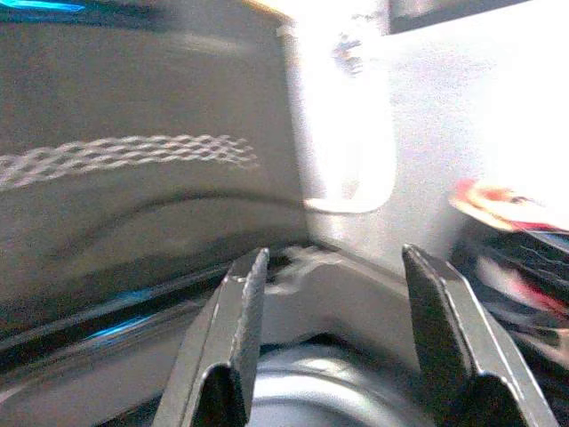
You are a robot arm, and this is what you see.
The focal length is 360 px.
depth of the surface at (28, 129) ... 27.8 cm
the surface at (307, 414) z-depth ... 43.7 cm
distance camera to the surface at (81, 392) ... 30.7 cm
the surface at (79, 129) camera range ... 29.9 cm
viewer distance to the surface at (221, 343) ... 7.3 cm
